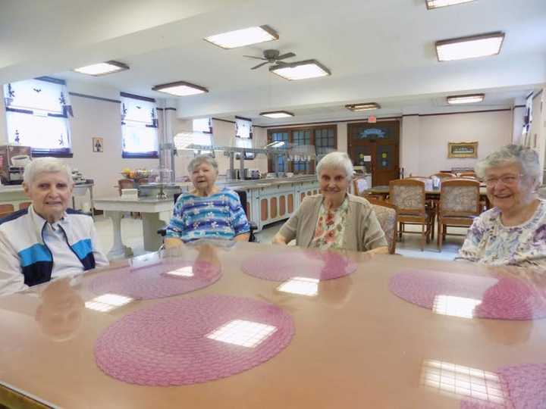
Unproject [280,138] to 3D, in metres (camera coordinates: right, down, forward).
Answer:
(0.26, -2.34, 12.91)

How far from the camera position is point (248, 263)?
4.91 feet

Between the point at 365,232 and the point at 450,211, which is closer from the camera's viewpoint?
the point at 365,232

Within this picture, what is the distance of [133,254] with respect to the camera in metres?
4.45

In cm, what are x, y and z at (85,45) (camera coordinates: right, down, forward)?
(-200, -170, 385)

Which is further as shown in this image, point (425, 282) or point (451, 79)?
point (451, 79)

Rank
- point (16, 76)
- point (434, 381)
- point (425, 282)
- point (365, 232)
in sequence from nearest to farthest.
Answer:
1. point (434, 381)
2. point (425, 282)
3. point (365, 232)
4. point (16, 76)

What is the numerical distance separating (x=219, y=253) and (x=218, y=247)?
0.49 feet

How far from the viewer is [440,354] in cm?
75

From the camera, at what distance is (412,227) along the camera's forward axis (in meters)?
6.12

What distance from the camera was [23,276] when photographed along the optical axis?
56.3 inches

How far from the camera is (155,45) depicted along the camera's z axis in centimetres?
394

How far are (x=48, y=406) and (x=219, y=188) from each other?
6.86 ft

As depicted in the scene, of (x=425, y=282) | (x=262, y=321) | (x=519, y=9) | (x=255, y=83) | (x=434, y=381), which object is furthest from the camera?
(x=255, y=83)

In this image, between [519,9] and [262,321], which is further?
[519,9]

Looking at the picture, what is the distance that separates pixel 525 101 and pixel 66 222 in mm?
10759

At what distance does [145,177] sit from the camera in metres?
6.61

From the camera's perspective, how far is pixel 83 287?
1233 mm

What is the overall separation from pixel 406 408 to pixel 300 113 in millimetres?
11204

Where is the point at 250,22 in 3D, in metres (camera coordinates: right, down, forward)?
(-0.21, -1.72, 3.41)

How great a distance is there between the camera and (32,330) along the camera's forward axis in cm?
89

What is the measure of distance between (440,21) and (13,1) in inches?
201

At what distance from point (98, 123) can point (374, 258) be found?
7.49 metres
